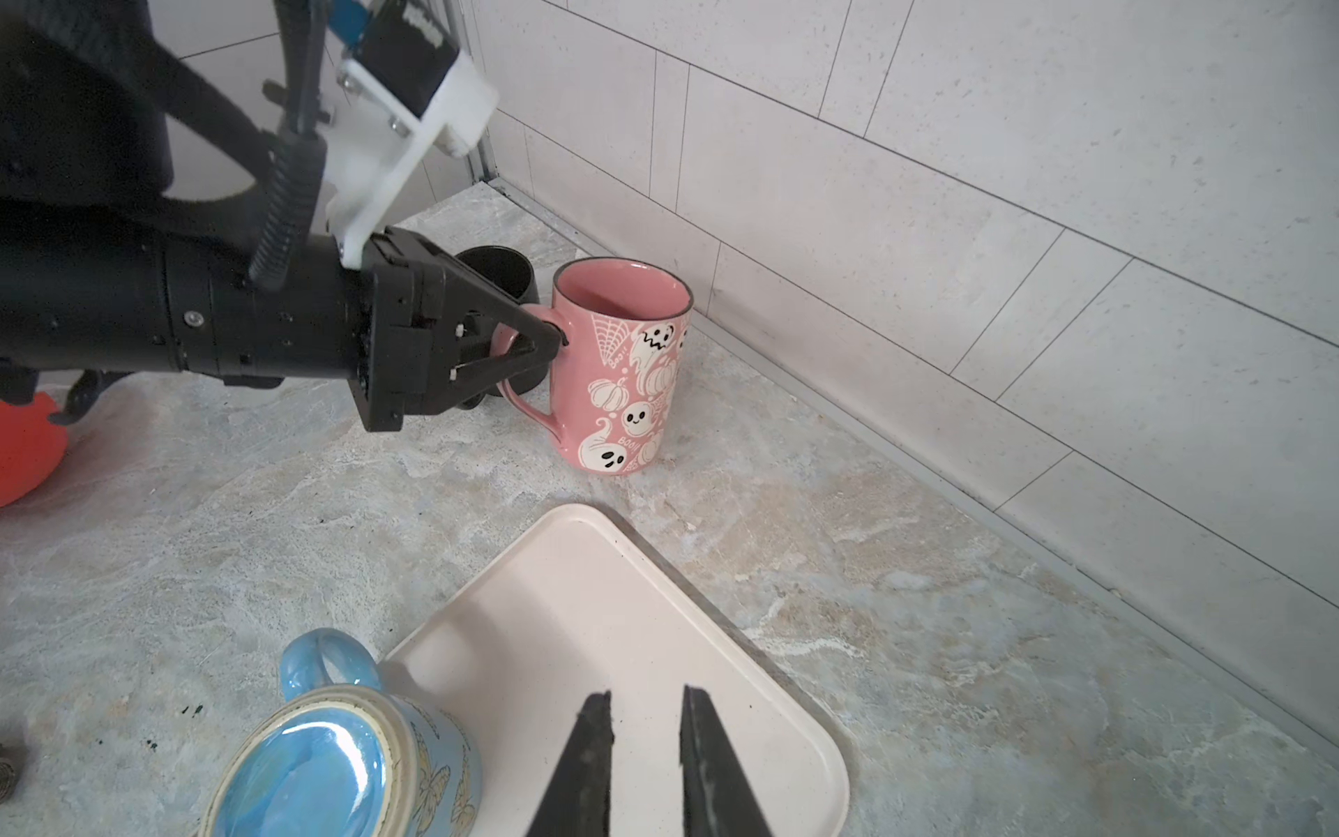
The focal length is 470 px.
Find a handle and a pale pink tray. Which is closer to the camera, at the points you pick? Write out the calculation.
Handle: at (304, 672), depth ≈ 23.0 cm
Pale pink tray: at (569, 620), depth ≈ 34.1 cm
Comparison: 23.0 < 34.1
Closer to the camera: handle
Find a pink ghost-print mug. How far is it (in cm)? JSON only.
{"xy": [625, 381], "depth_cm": 28.1}
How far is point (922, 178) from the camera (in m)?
0.320
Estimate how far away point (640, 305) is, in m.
0.326
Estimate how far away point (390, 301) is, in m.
0.177
